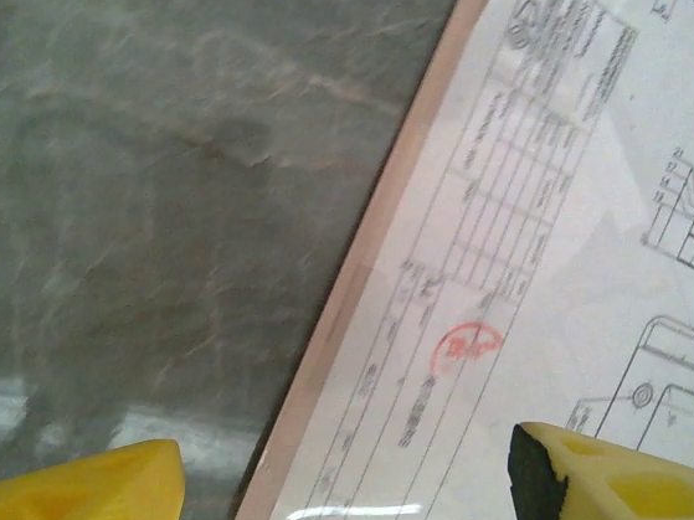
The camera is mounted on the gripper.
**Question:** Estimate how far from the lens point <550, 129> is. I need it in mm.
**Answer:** Close to 139 millimetres.

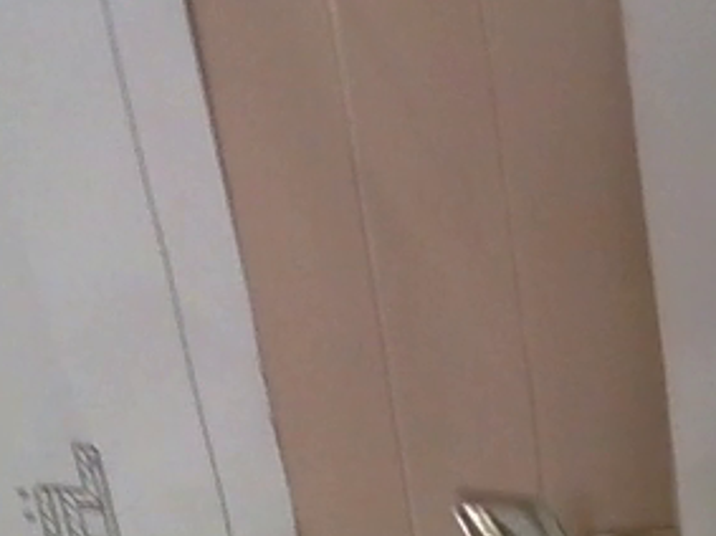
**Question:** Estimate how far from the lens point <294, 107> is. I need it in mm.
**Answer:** Close to 135 millimetres.

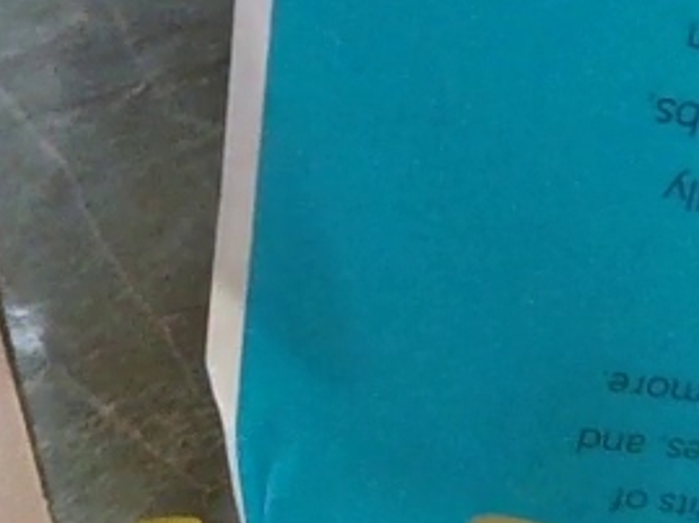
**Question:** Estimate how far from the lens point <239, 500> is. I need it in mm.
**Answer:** Close to 95 millimetres.

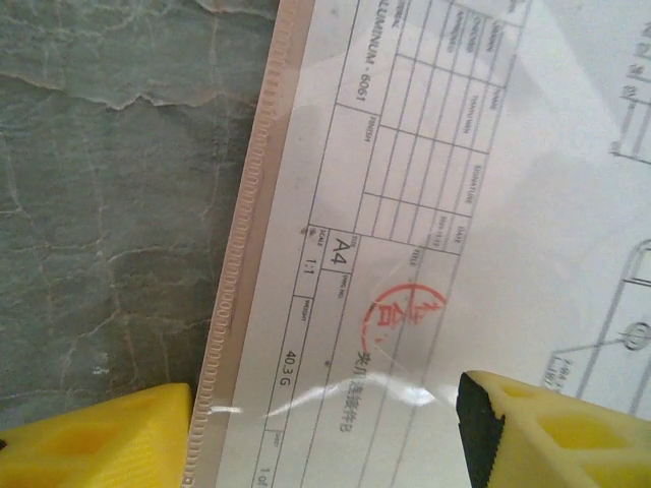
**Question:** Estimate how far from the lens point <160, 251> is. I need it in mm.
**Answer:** Close to 91 millimetres.

